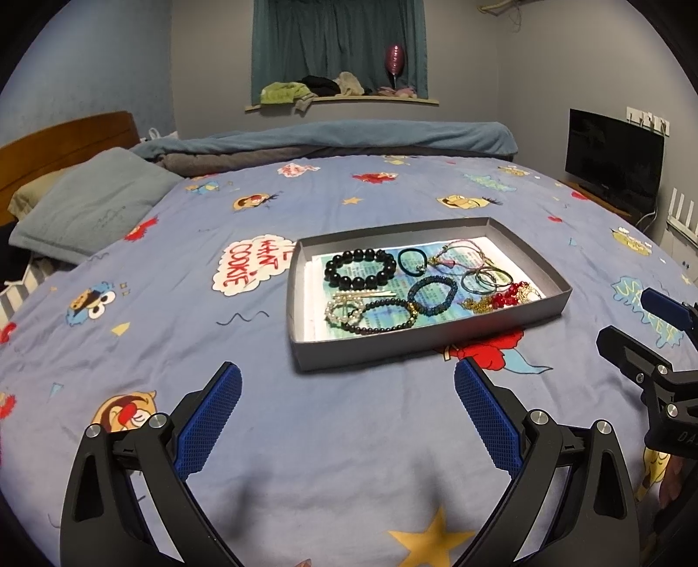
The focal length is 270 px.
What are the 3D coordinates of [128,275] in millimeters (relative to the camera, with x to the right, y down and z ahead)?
(-374, -20, 345)

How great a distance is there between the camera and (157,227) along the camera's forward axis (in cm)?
50.6

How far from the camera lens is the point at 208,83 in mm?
1499

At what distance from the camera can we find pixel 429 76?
1.685 metres

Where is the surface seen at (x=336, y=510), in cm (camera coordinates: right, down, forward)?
(-0.7, 13.6, 12.2)

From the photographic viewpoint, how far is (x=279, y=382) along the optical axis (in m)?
0.210

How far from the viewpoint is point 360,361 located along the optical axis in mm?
219

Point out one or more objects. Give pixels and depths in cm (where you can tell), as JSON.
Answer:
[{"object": "dark TV", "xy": [611, 157]}, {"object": "big black bead bracelet", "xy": [360, 267]}, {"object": "dark blue bead bracelet", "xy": [433, 295]}, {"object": "grey pillow", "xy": [92, 205]}, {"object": "shallow grey cardboard tray", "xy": [419, 345], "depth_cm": 21.8}]

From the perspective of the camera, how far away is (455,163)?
0.872 metres

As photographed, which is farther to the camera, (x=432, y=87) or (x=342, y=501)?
(x=432, y=87)

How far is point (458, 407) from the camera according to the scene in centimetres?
17.5

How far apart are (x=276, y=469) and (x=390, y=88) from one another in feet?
9.438

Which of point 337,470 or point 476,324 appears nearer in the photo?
point 337,470

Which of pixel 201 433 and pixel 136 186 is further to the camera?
pixel 136 186

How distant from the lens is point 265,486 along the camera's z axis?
0.134m

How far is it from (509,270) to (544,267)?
0.174ft

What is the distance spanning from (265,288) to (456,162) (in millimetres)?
915

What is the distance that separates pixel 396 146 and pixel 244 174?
62.8cm
